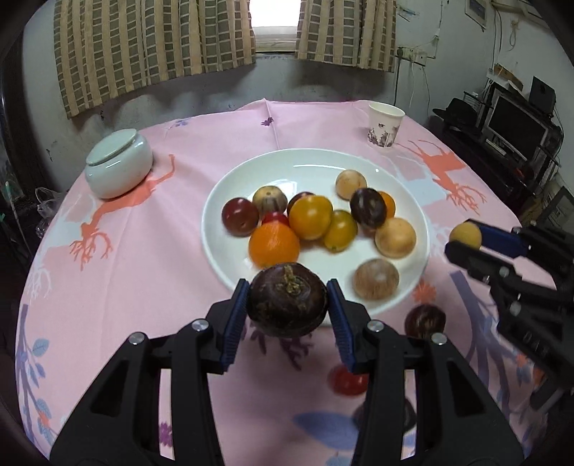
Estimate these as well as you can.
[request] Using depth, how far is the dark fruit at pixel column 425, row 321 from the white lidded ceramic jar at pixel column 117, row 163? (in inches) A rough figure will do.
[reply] roughly 17 inches
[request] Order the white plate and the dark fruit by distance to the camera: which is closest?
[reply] Closer: the dark fruit
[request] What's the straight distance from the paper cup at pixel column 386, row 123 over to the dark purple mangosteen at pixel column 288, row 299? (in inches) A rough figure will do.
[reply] Looks like 14 inches.
